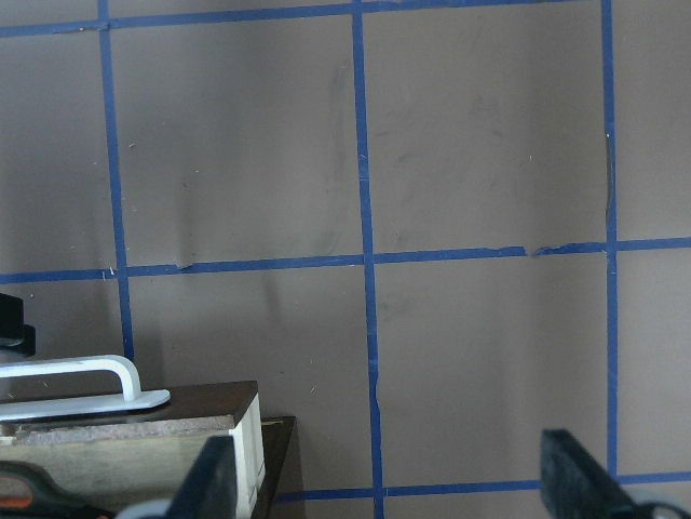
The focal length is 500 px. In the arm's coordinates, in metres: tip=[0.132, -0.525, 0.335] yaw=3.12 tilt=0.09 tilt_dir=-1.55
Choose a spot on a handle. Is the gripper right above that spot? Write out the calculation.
Handle: pixel (119, 364)
Going straight down, the gripper lands at: (364, 313)
Error right in the image ≈ -0.188 m
Error up in the image ≈ -0.018 m
Image right, in the arm's axes = (cos(yaw), sin(yaw)) = (cos(3.12), sin(3.12)) = (-1.000, 0.022)
Image up, in the arm's axes = (-sin(yaw), cos(yaw)) = (-0.022, -1.000)
Move = error right * image right + error up * image up = -0.188 * (-1.000, 0.022) + (-0.018) * (-0.022, -1.000) = (0.188, 0.014) m
New position = tip + move = (0.132, -0.525) + (0.188, 0.014) = (0.320, -0.511) m
Length of the move = sqrt(0.188^2 + 0.014^2) = 0.189 m
Lined up (within 0.02 m)? 0.189 >= 0.02, so no
